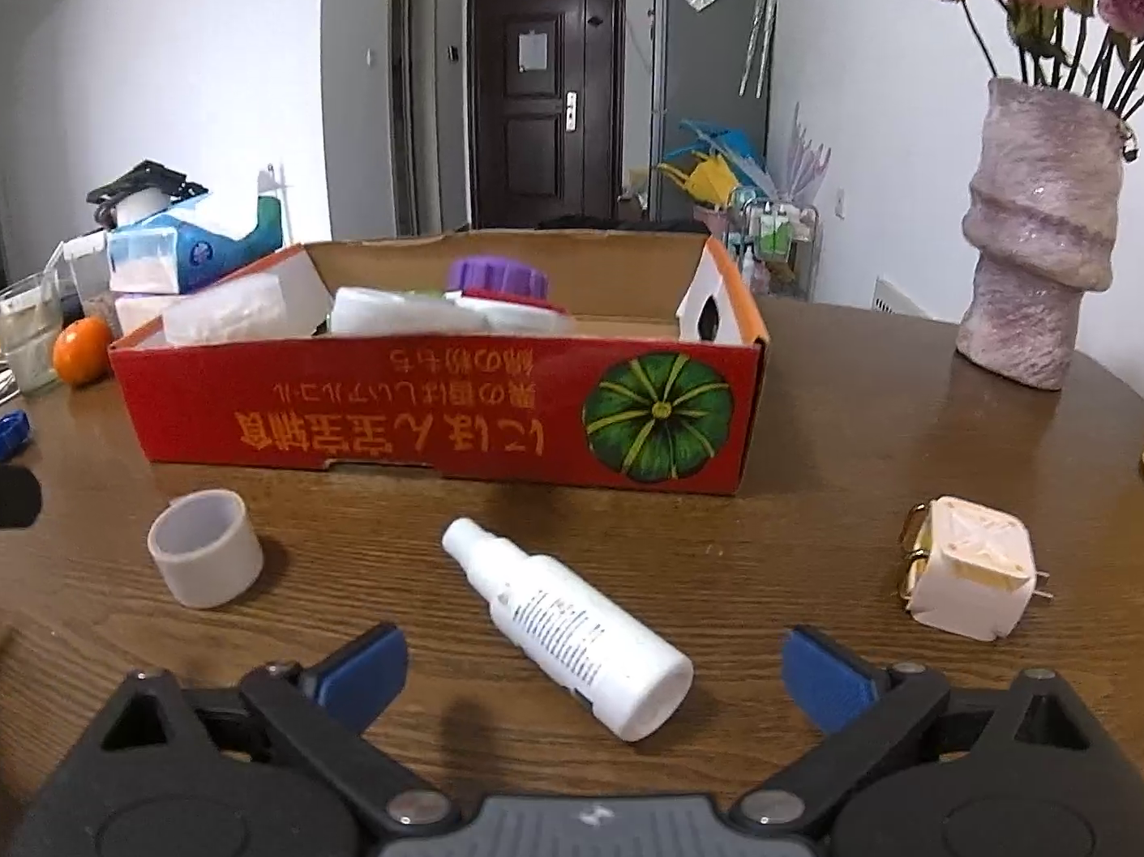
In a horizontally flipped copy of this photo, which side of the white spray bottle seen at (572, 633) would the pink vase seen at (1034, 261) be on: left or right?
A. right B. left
B.
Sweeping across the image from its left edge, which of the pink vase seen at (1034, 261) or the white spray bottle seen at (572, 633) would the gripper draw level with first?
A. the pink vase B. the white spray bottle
B.
